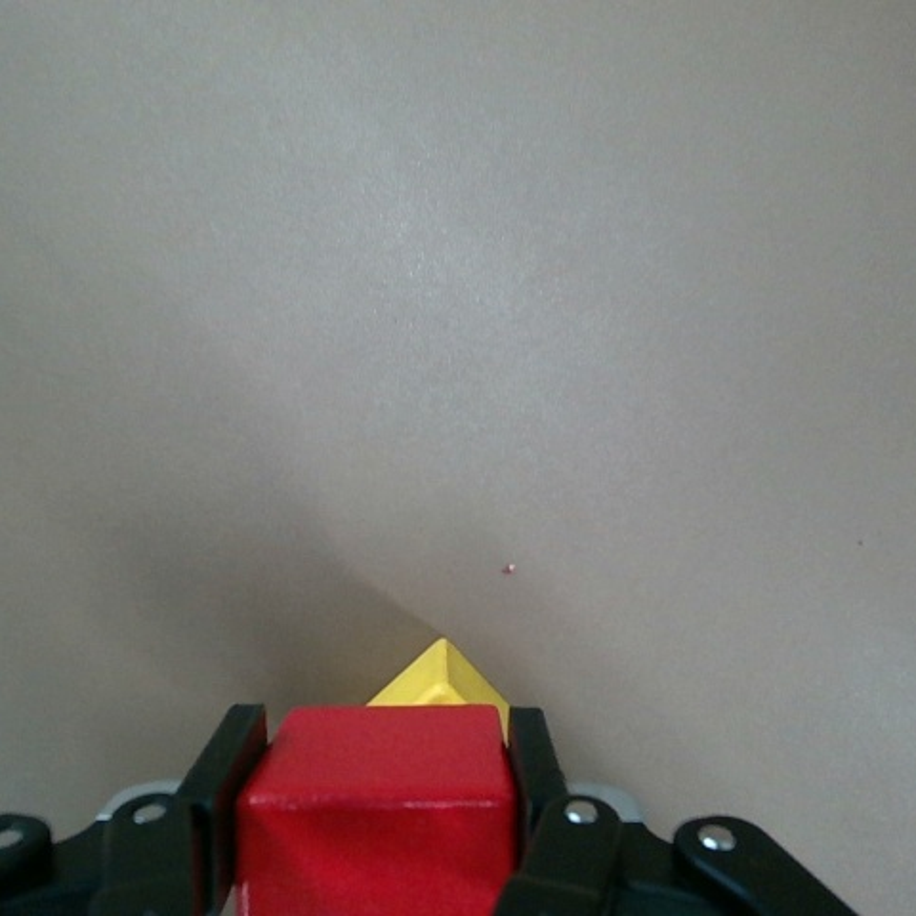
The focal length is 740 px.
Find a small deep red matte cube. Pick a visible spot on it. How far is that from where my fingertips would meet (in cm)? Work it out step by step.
Where the fingertips would meet: at (385, 745), depth ≈ 16.4 cm
Small deep red matte cube: at (376, 810), depth ≈ 12.3 cm
Ahead = object depth - fingertip depth = 12.3 - 16.4 = -4.1 cm
Right of the fingertips ≈ 0.1 cm
Down from the fingertips ≈ -0.5 cm
Distance = √(ahead² + right² + down²) = √((-4.1)² + 0.1² + (-0.5)²) = 4.1 cm
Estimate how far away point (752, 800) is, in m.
0.242
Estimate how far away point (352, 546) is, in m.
0.242
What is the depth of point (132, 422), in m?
0.242
